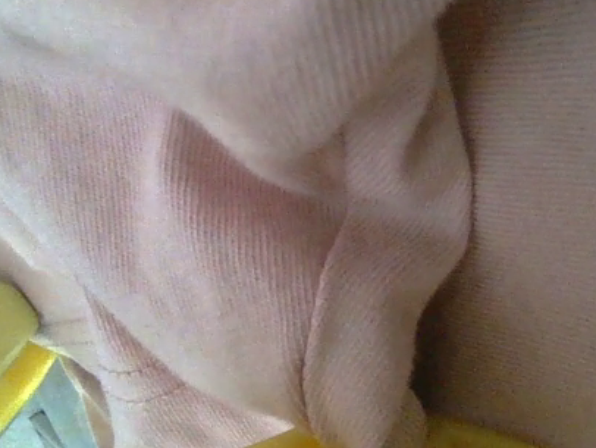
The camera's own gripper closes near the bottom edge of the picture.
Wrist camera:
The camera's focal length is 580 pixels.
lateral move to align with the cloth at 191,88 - Left by 22 mm
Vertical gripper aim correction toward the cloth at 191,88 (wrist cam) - Up
